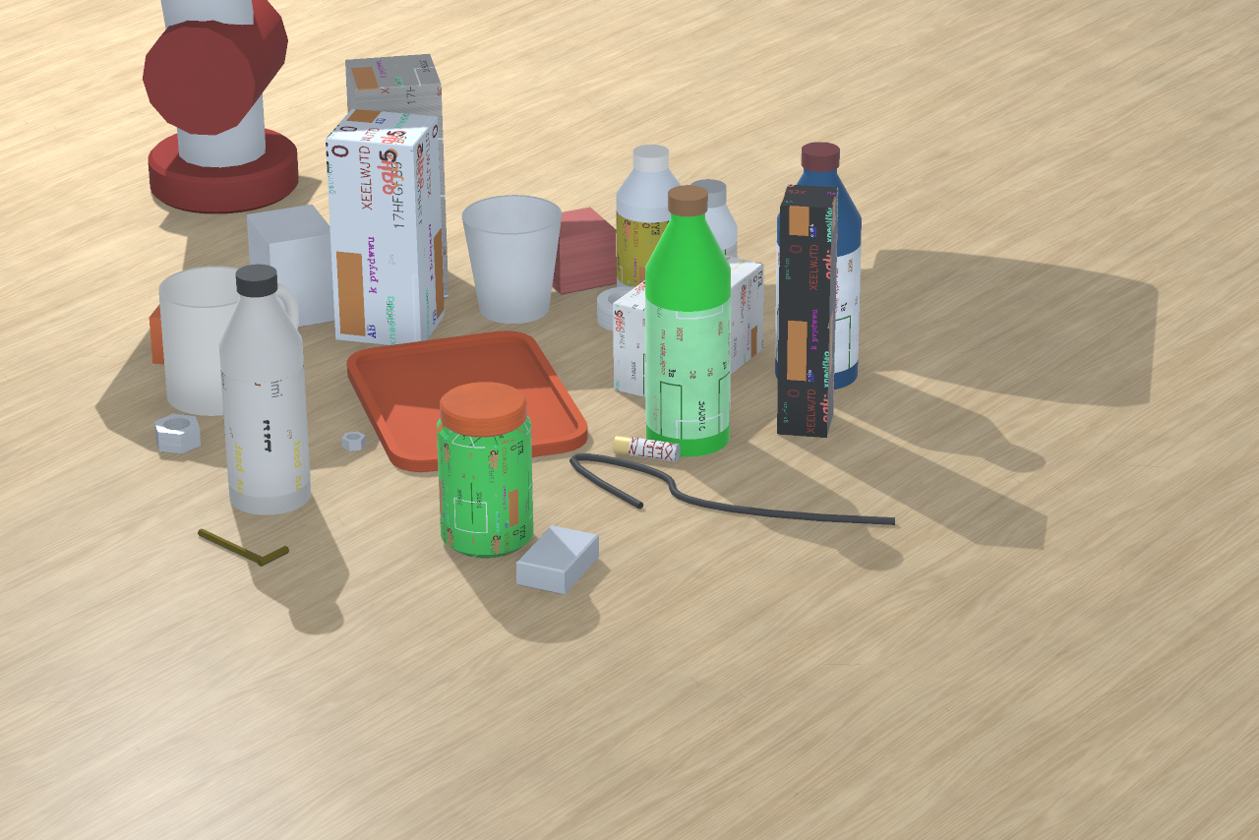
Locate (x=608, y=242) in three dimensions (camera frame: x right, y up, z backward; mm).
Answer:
(-18, 150, -2850)

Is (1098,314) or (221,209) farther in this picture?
(221,209)

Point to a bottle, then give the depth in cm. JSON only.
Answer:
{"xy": [688, 330], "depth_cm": 253.9}

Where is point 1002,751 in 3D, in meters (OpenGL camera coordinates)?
(0.244, -0.217, -2.210)

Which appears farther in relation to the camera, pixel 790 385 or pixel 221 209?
pixel 221 209

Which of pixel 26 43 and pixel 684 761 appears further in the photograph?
pixel 26 43

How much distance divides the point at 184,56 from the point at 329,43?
45.2 cm

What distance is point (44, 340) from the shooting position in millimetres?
2781

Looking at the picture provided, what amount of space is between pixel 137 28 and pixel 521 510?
118.5cm

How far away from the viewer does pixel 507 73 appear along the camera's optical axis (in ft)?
10.888

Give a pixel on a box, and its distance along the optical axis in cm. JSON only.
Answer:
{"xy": [386, 227], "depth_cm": 271.8}

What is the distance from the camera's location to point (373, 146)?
268.8cm

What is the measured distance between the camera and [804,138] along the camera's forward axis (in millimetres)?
3162

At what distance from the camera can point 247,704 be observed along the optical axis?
227.0 cm

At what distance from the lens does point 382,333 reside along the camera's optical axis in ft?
9.065

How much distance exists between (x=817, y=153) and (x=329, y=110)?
758 millimetres

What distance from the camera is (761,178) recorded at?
3.076 metres

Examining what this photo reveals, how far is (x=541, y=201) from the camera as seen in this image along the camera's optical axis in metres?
2.817

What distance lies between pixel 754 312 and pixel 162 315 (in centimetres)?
47.4
